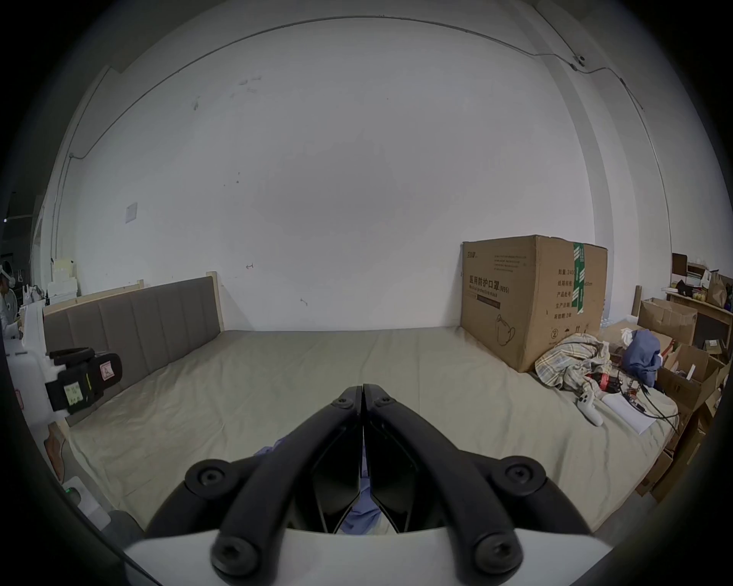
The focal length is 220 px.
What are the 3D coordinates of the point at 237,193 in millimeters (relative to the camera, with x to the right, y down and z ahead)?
(-783, -606, 1076)

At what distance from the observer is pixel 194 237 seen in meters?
1.11

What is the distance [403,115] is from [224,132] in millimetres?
1182

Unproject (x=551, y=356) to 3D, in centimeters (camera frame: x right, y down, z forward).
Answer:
(65.6, 22.3, 56.6)

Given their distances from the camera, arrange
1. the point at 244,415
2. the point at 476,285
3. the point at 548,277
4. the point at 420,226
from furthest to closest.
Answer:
the point at 420,226
the point at 476,285
the point at 548,277
the point at 244,415

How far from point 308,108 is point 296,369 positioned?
1.44 metres

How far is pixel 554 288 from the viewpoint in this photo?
0.57 meters

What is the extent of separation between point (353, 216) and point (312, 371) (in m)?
0.80

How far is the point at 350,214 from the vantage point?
111.2 cm

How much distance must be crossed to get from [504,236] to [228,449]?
5.120 feet

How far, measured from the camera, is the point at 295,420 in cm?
47.9

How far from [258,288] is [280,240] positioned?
0.31 metres

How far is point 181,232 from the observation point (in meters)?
1.10

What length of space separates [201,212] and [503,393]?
1.80 meters

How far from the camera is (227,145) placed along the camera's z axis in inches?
39.77

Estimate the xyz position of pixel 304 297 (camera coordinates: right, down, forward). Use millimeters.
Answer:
(-349, 23, 1187)

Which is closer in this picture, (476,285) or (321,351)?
(321,351)

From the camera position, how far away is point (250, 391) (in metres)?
0.58

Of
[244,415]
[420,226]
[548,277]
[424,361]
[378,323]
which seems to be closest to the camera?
[244,415]

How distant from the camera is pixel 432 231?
3.703 feet

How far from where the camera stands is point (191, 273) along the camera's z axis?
1.15 m

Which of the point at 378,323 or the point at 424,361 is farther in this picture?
the point at 378,323

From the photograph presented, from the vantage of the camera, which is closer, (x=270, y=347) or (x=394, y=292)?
(x=270, y=347)
